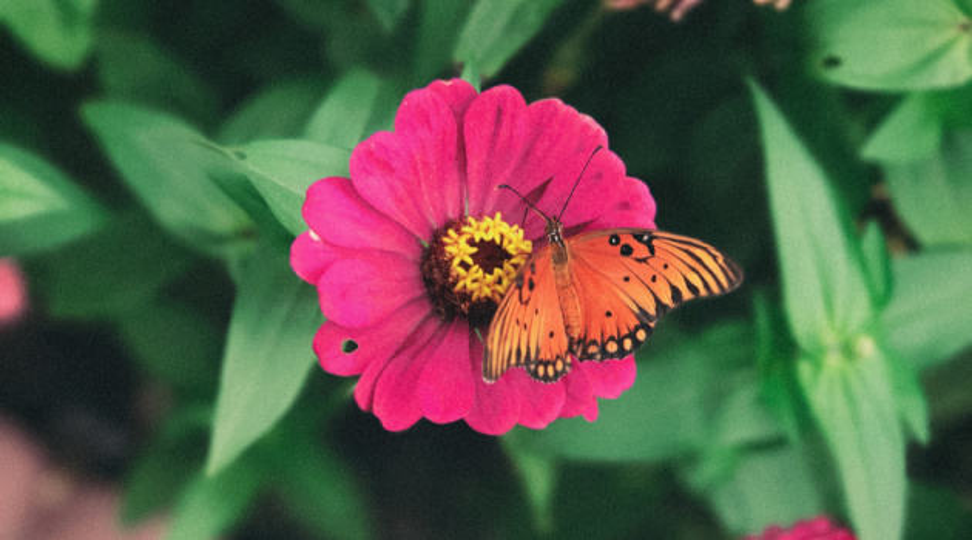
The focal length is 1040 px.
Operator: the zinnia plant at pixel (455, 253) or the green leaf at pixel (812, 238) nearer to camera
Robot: The zinnia plant
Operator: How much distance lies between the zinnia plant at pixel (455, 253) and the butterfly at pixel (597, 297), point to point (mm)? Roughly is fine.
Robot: 29 mm
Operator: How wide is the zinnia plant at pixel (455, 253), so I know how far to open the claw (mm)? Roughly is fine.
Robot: 66 mm
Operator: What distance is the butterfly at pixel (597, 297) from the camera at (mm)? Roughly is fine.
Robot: 189 mm
